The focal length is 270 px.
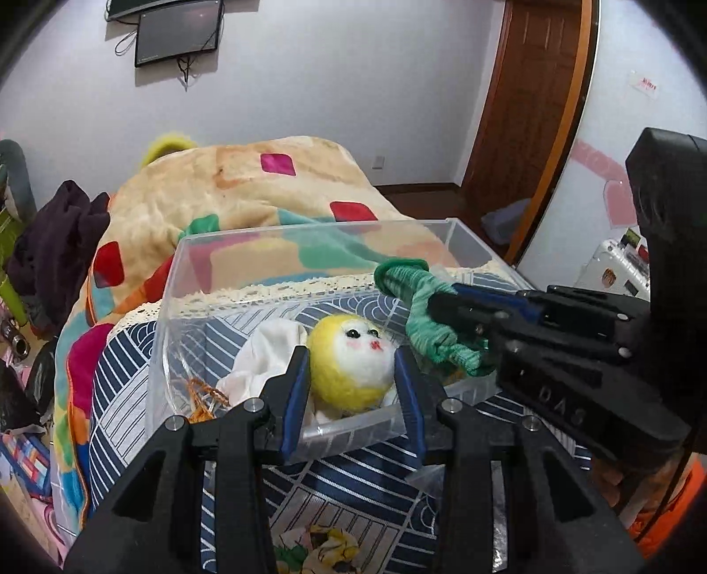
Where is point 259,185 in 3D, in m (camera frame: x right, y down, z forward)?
(-0.196, -0.213, 0.518)

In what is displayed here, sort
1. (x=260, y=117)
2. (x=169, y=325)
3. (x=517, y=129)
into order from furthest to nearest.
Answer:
(x=517, y=129), (x=260, y=117), (x=169, y=325)

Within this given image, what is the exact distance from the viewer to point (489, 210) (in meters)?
1.93

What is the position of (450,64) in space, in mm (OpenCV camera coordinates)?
(680, -1559, 1338)

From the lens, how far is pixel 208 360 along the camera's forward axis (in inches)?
7.32

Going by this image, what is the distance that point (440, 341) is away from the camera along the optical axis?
0.14 meters

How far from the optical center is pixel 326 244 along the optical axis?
0.756 ft

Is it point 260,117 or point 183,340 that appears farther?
point 260,117

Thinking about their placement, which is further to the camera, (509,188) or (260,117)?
(509,188)

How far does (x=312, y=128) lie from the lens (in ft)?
4.36

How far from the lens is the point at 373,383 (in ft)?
0.35

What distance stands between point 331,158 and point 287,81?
2.694ft

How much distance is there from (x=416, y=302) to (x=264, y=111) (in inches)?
55.73

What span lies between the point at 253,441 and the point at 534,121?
6.960 feet

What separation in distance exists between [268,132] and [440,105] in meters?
1.23

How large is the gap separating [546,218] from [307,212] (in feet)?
3.79

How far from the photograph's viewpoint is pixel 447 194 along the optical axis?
2.15 m

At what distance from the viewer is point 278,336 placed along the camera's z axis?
0.15 meters

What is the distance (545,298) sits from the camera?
0.13 meters

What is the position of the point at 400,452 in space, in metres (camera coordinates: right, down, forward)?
(0.031, 0.112, 0.157)

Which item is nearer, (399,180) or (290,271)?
(290,271)

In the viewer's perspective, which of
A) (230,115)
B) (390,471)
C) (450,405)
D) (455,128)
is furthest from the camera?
(455,128)

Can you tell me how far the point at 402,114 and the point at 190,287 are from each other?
1.81 metres
